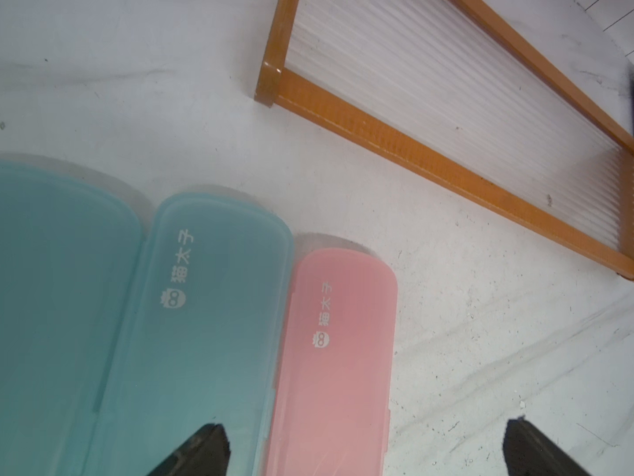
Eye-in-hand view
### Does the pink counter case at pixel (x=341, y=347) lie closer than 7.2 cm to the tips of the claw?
No

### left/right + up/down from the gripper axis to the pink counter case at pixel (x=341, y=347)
Left 0.8 cm; down 4.0 cm

